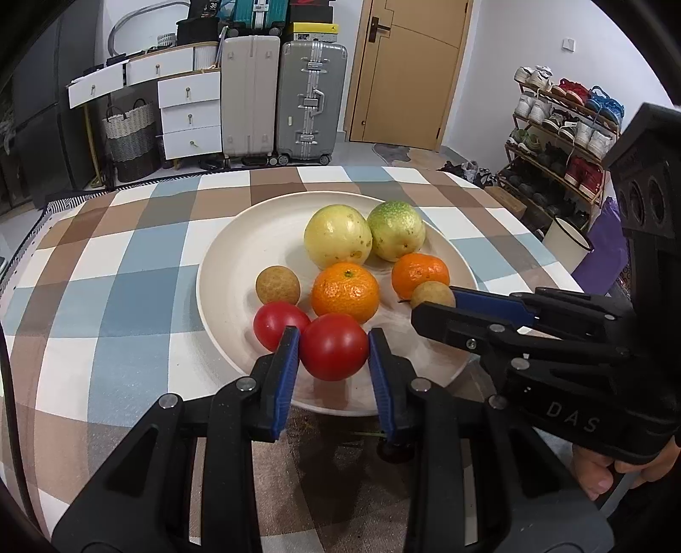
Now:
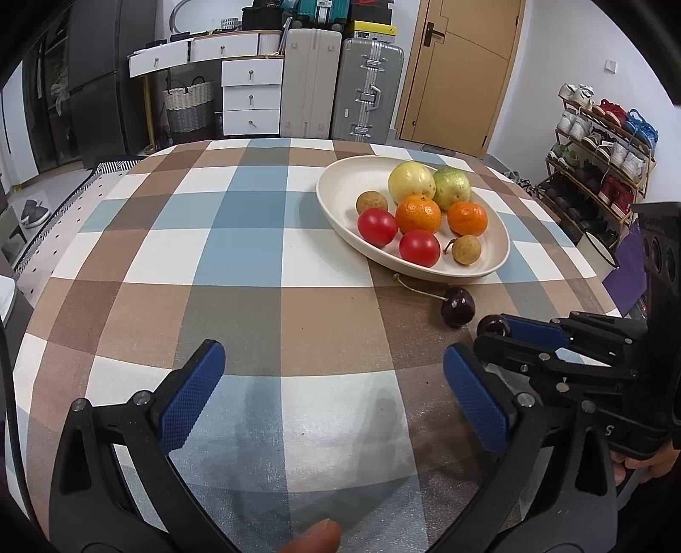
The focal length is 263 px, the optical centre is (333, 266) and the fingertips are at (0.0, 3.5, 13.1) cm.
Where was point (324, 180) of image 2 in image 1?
[212, 253]
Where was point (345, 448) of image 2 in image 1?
out of view
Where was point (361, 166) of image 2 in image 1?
[272, 215]
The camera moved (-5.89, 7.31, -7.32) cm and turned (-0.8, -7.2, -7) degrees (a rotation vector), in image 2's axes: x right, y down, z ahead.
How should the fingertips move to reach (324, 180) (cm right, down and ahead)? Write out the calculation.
In image 1: (212, 253)
Lens distortion: too large to triangulate
Depth by eye ≈ 28.0 cm
Right of the camera ≈ -1.0 cm
Down from the camera ≈ -9.6 cm
From the fingertips = (right, down, depth) - fingertips = (-1.0, -9.6, 28.0) - (0.0, 3.5, 13.1) = (-1.0, -13.1, 14.9) cm
Between the fingers? no
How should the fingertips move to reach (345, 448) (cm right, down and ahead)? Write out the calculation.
In image 1: out of view, so can't triangulate
Depth by eye ≈ 12.6 cm
Right of the camera ≈ 0.7 cm
Down from the camera ≈ 10.6 cm
From the fingertips = (right, down, depth) - fingertips = (0.7, 10.6, 12.6) - (0.0, 3.5, 13.1) = (0.7, 7.1, -0.5) cm
Between the fingers? no
